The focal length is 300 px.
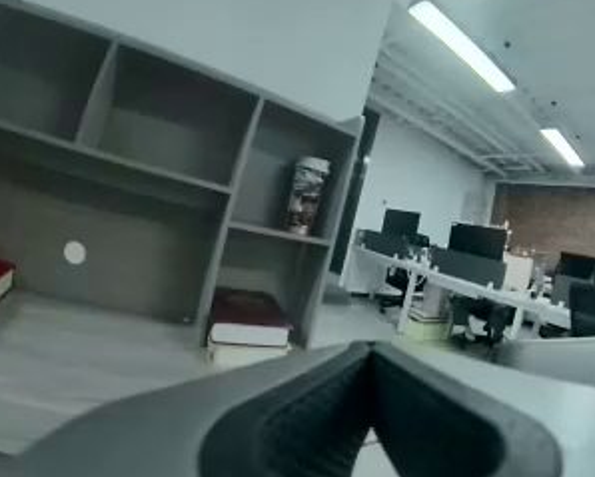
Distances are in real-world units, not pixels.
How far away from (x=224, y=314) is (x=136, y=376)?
198 mm

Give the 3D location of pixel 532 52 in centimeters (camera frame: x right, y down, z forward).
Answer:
(198.8, -162.0, 179.4)

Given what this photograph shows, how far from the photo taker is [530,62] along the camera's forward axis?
192.6 cm

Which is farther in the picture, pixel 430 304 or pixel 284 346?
pixel 430 304

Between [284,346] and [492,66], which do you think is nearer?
[284,346]

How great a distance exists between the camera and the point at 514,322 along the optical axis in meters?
1.900

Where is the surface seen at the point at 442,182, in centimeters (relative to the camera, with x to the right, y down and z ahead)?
(224.9, -85.8, 428.2)

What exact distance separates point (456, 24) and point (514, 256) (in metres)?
1.831

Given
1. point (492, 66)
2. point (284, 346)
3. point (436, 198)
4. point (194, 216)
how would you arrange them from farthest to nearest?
point (436, 198)
point (492, 66)
point (194, 216)
point (284, 346)

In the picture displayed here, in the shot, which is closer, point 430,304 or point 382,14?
point 382,14

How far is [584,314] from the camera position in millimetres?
1179

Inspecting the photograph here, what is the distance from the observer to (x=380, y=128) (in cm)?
380.7

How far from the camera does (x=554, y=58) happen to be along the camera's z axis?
172.2 centimetres

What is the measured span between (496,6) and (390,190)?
106.70 inches

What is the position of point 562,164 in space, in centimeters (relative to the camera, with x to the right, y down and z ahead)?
(424.2, -111.9, 357.9)

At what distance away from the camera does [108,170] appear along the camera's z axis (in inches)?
24.36

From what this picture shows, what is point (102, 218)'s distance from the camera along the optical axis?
2.148 ft

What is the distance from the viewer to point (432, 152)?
413.8cm

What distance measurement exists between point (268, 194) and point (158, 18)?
1.677 ft

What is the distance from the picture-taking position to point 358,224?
12.807 feet

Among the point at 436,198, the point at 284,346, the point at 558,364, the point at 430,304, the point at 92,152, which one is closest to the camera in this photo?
the point at 558,364

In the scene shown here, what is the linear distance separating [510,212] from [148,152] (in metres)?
5.625

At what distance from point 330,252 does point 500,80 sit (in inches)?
89.04
